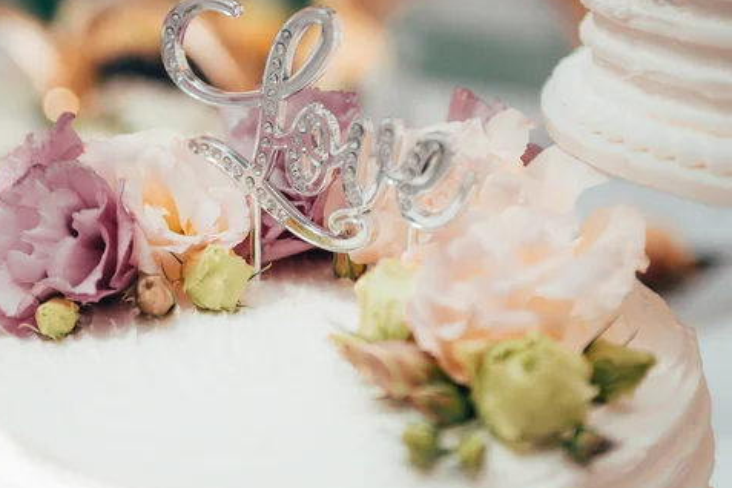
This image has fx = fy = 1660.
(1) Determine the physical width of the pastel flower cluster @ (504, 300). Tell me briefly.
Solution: I'd say 11.3 cm.
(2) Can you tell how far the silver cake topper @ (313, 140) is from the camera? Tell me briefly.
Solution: Maybe 61.2 cm.
